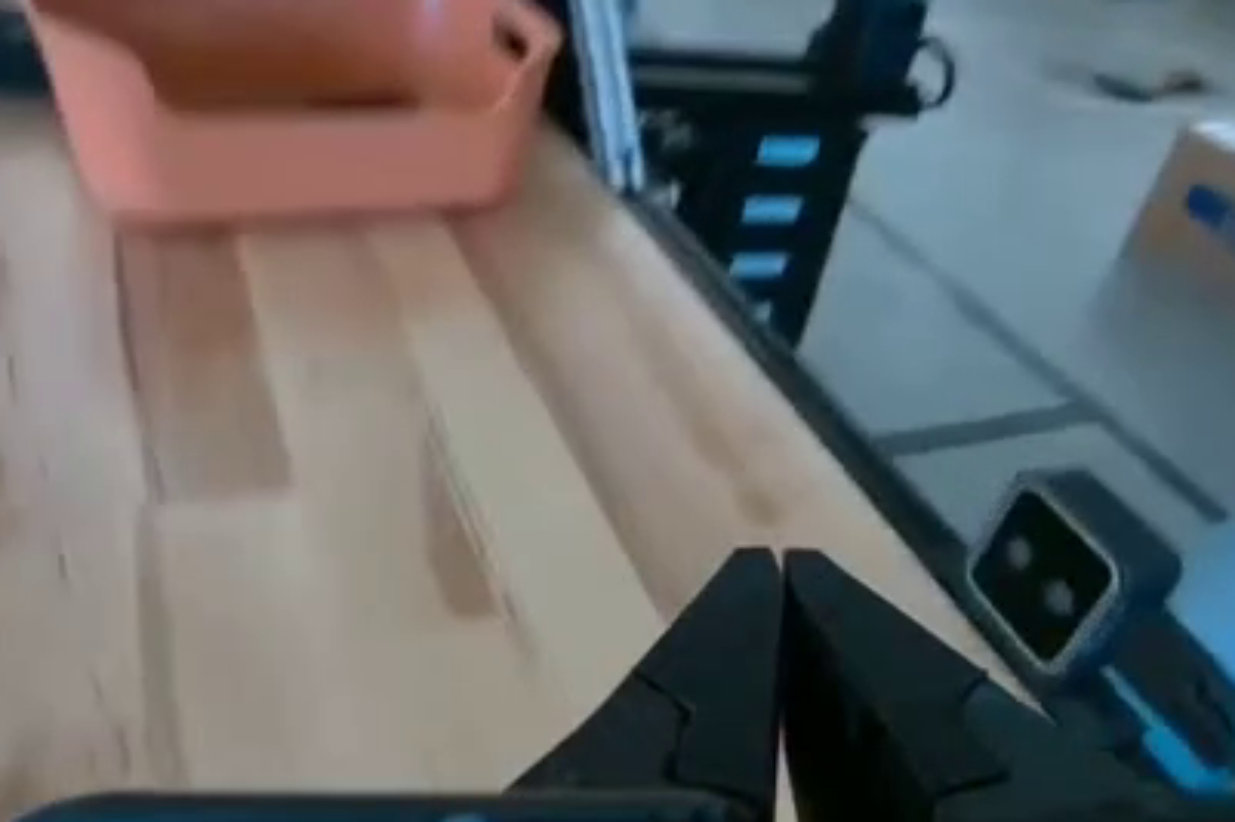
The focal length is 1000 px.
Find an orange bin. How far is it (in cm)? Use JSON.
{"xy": [269, 90], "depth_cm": 49.2}
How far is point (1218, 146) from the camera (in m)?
2.593
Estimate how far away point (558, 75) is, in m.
0.552
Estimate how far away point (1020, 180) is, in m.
3.148
